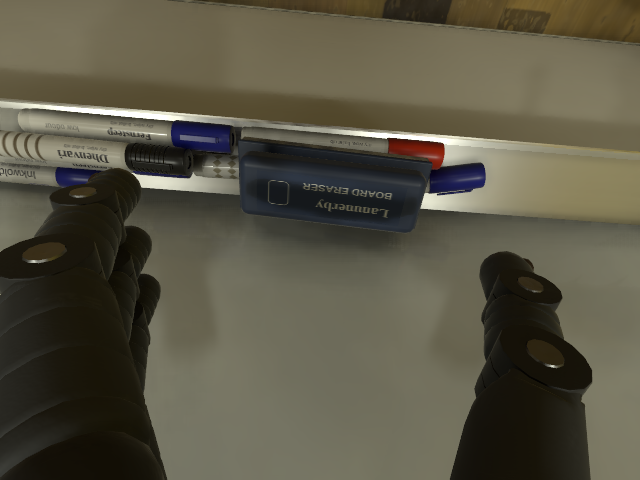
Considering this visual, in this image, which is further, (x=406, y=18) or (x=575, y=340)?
(x=406, y=18)

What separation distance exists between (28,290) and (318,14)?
0.945m

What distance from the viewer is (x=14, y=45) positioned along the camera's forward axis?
50.3cm

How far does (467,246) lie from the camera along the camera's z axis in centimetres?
24.8

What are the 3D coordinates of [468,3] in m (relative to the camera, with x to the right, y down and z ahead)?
(0.357, -0.569, 0.802)

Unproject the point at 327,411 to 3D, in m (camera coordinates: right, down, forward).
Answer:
(0.004, 0.081, 0.158)

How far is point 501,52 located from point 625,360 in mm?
713

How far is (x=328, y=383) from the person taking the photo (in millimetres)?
167

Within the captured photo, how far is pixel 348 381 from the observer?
169mm

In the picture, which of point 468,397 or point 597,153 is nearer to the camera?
point 468,397

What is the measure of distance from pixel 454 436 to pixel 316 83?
0.465 meters

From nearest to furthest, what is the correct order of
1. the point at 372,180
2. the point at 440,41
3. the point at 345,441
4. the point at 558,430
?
the point at 558,430
the point at 345,441
the point at 372,180
the point at 440,41

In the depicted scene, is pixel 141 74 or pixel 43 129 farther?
pixel 141 74

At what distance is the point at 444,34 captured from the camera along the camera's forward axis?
0.773m

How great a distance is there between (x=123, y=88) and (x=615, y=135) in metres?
0.636

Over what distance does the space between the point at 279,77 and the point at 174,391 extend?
0.456m

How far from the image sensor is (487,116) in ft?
1.466

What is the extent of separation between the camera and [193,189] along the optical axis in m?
0.270

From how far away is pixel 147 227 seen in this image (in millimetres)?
236

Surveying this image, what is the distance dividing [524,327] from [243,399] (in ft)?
0.412

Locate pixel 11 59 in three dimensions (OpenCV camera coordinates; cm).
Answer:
(-42.8, -25.0, 46.2)

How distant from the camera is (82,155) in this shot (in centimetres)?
21.6

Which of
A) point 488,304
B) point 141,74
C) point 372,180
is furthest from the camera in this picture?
point 141,74
